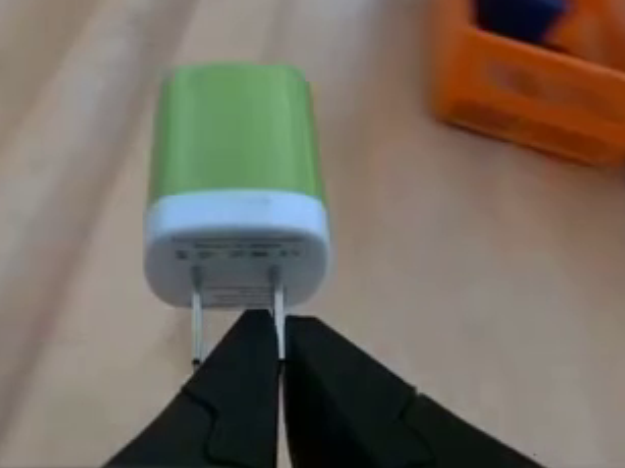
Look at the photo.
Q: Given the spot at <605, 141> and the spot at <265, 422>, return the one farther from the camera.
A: the spot at <605, 141>
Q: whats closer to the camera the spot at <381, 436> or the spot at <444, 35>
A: the spot at <381, 436>
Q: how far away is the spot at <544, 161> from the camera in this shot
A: approximately 12.8 inches
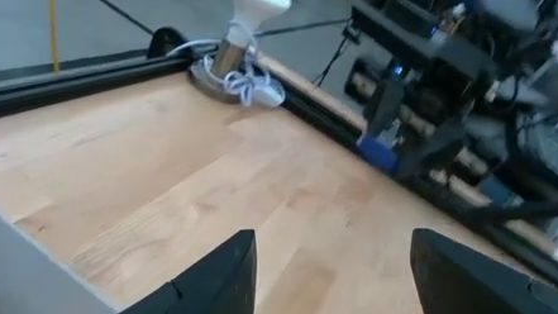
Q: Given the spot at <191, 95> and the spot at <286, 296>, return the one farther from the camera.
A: the spot at <191, 95>
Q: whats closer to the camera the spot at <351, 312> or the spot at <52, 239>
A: the spot at <52, 239>
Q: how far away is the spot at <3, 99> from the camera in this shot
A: approximately 15.5 inches
